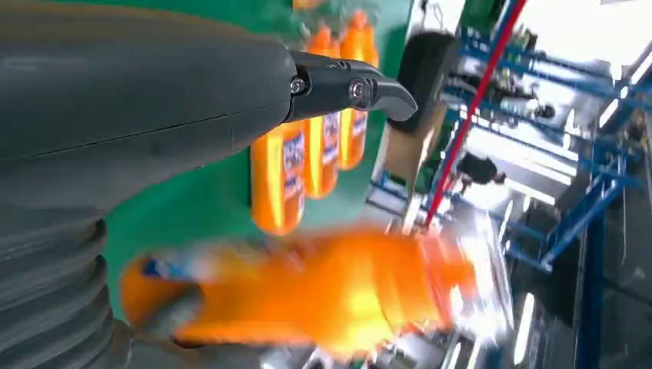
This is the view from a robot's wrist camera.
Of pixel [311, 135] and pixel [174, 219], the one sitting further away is pixel [311, 135].
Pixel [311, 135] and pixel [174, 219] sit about 9.9in from each other.
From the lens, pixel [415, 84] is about 40.0in away.
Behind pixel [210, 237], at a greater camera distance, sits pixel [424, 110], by 24.5in.
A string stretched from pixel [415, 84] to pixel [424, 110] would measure 3.9in.
